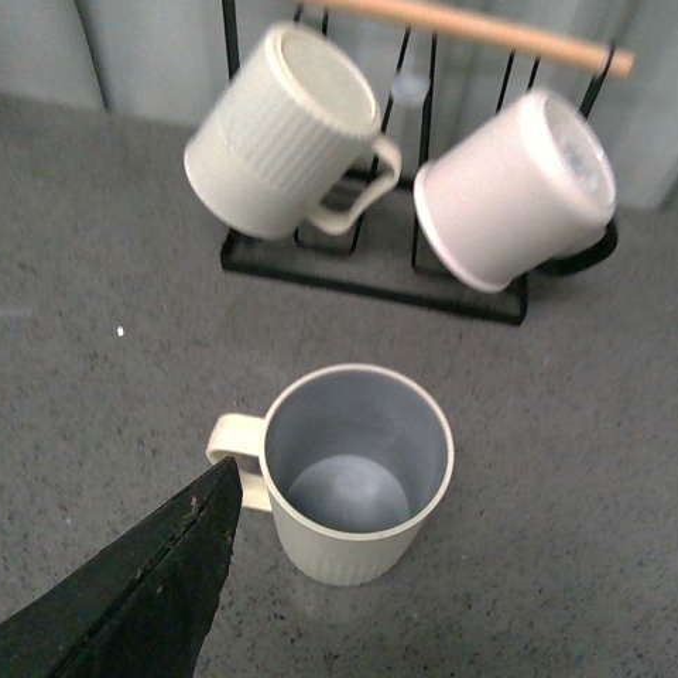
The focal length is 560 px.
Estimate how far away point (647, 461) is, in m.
0.370
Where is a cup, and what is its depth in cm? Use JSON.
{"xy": [295, 116], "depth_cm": 28.3}
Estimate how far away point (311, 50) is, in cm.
30.6
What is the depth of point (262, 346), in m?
0.373
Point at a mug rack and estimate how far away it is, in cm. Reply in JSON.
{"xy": [342, 264], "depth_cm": 42.4}
